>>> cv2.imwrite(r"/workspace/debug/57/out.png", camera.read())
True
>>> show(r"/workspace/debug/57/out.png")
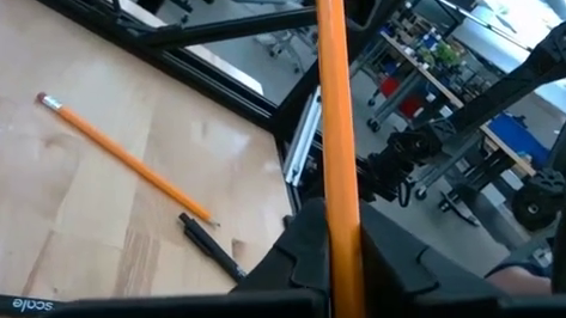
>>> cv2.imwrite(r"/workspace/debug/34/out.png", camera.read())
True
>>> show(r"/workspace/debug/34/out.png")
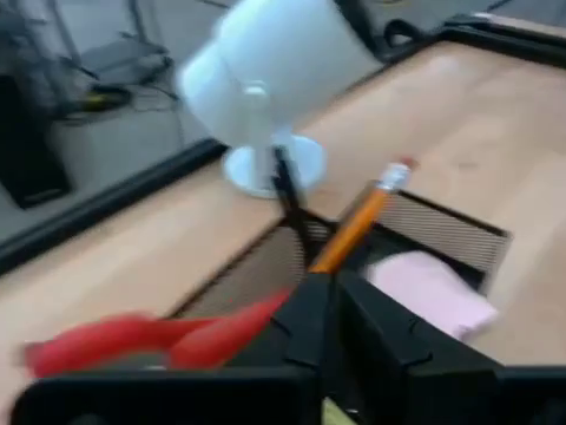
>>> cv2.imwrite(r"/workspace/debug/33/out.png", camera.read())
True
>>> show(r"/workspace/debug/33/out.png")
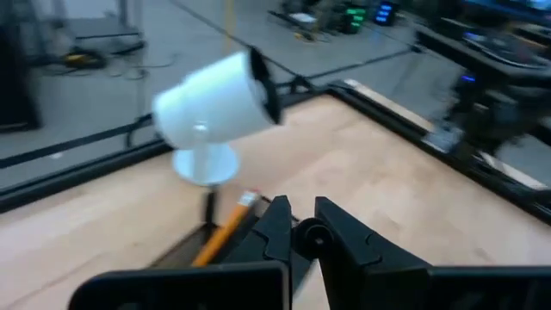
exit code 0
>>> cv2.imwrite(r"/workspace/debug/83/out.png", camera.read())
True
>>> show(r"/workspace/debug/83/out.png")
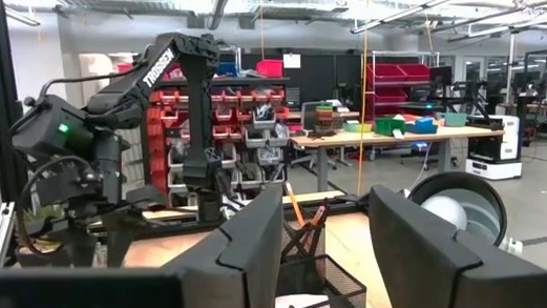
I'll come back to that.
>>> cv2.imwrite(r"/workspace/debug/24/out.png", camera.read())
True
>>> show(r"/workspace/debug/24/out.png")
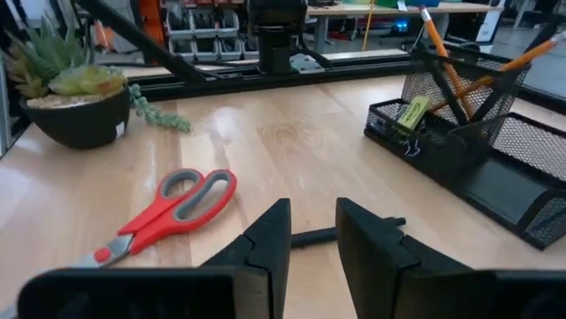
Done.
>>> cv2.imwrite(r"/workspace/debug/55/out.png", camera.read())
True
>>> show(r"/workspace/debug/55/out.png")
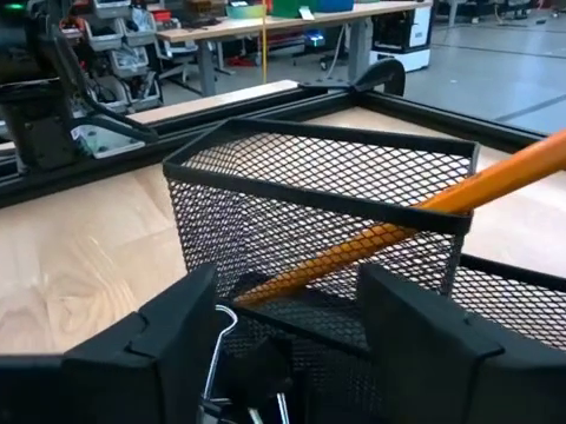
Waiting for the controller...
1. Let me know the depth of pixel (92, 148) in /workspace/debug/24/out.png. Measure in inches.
12.6
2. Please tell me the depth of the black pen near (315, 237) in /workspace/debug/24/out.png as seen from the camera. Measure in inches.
8.4
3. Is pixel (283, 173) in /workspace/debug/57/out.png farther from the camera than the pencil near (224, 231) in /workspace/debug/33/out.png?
yes
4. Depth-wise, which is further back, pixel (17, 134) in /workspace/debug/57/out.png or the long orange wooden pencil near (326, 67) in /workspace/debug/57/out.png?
pixel (17, 134) in /workspace/debug/57/out.png
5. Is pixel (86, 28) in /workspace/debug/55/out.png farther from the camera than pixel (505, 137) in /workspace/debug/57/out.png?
no
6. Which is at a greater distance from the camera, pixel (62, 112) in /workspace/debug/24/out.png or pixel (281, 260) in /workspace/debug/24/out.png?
pixel (62, 112) in /workspace/debug/24/out.png
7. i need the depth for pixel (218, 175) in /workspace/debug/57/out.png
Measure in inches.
16.6
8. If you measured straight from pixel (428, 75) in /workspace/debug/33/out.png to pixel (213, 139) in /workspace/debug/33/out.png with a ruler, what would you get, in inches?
167.1
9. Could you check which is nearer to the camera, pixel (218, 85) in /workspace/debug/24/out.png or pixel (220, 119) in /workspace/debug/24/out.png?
pixel (220, 119) in /workspace/debug/24/out.png
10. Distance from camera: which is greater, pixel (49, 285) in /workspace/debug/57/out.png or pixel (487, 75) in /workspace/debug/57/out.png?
pixel (487, 75) in /workspace/debug/57/out.png
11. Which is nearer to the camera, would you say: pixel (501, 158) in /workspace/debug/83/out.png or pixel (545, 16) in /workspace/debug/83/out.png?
pixel (501, 158) in /workspace/debug/83/out.png
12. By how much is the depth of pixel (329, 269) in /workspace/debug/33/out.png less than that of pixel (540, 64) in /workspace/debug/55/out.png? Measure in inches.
150.9
